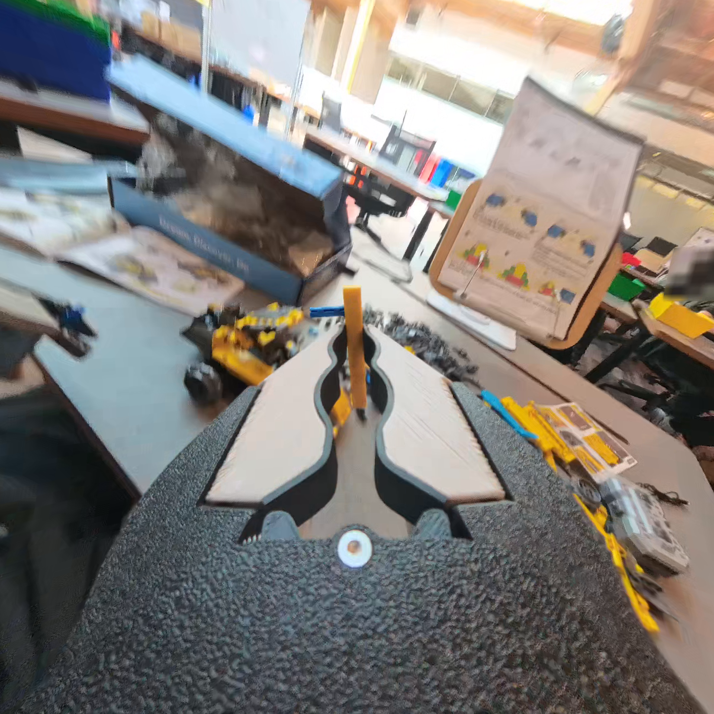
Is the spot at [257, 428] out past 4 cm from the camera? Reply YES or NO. YES
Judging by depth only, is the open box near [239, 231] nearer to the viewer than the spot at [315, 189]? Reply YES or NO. NO
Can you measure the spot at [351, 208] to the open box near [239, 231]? My estimate is 258.8 cm.
